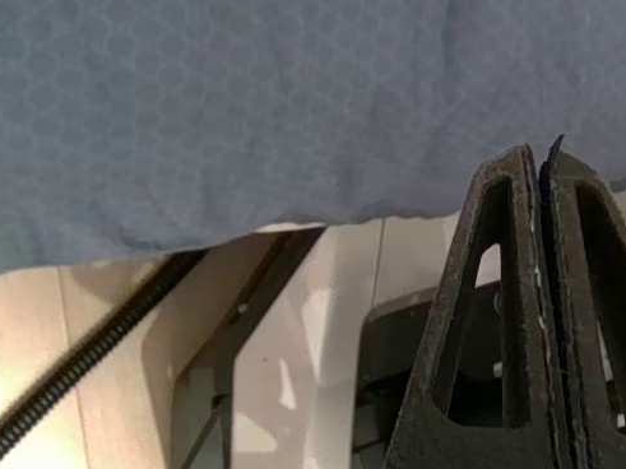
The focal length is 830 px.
closest to cam between the spot at pixel (x=225, y=337) and the spot at pixel (x=321, y=219)?

The spot at pixel (x=321, y=219)

distance from camera to the spot at pixel (x=388, y=195)?

Approximately 325 millimeters

is the spot at pixel (x=17, y=400) closer than 540 millimeters to the camera

No

What's the additional depth of the spot at pixel (x=342, y=182) compared with the spot at pixel (x=26, y=33)?

Approximately 85 millimeters

From where this photo was taken, how far away is the spot at pixel (x=61, y=4)?

Approximately 212 millimeters

